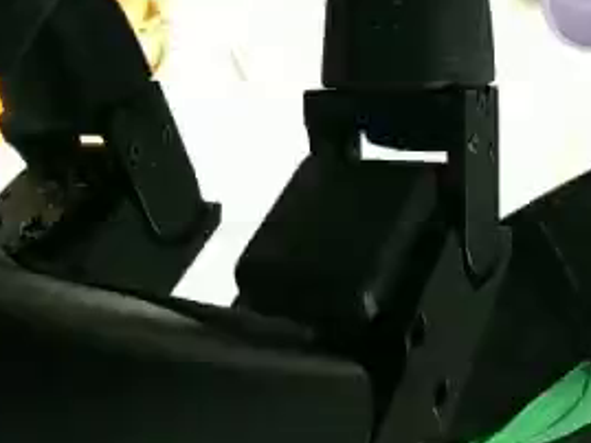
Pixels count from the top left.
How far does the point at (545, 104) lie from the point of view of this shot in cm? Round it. In this image, the depth of the point at (545, 104) is roughly 46 centimeters.
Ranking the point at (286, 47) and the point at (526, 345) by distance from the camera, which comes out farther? Between the point at (286, 47) and the point at (526, 345), the more distant from the lens is the point at (526, 345).
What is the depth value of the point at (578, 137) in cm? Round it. In this image, the depth of the point at (578, 137) is roughly 53 centimeters.
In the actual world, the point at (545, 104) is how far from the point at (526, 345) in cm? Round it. The point at (545, 104) and the point at (526, 345) are 42 centimeters apart.
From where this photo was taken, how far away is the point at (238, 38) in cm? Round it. The depth of the point at (238, 38) is 30 centimeters.
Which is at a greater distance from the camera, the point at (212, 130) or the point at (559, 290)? Of the point at (212, 130) and the point at (559, 290), the more remote from the camera is the point at (559, 290).
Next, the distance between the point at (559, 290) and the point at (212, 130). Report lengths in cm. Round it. distance from the point at (559, 290) to the point at (212, 130) is roughly 59 centimeters
